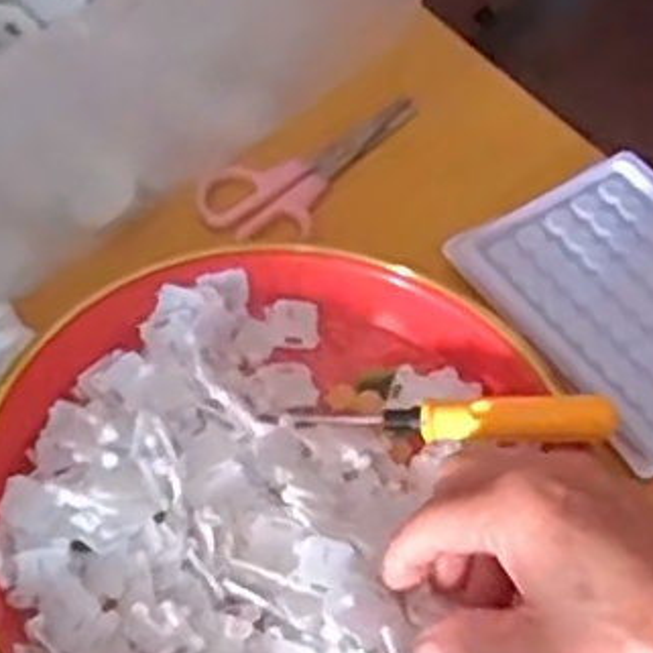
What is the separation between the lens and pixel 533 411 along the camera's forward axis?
44.5 centimetres

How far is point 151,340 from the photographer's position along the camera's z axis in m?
0.480

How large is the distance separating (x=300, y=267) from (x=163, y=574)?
0.139 metres

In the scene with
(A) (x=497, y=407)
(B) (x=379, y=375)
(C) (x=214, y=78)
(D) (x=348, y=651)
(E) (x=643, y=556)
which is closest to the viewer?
(E) (x=643, y=556)

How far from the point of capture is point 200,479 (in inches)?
17.38

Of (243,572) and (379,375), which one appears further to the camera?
(379,375)

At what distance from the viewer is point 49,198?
1.672ft

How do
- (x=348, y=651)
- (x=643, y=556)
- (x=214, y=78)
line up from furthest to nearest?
(x=214, y=78), (x=348, y=651), (x=643, y=556)

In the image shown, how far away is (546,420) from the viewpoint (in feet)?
1.459

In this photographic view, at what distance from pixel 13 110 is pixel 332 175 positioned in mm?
139

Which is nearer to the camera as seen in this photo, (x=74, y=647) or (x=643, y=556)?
(x=643, y=556)

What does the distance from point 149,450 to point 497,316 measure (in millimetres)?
144

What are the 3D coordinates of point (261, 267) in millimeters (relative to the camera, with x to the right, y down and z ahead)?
(-26, -23, 494)

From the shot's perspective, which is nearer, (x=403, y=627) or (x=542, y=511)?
(x=542, y=511)

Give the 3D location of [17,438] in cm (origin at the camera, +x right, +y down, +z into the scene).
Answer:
(-11.4, 4.1, 45.1)

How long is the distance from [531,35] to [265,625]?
3.163 ft

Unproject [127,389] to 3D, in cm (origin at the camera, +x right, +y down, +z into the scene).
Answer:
(-7.5, 2.4, 46.4)

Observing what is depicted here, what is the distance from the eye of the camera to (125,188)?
518 millimetres

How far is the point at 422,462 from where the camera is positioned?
46.0 cm

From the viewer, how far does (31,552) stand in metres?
0.421

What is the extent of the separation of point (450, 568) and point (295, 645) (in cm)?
6.0

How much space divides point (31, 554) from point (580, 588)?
0.188m

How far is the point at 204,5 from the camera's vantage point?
55.7 centimetres
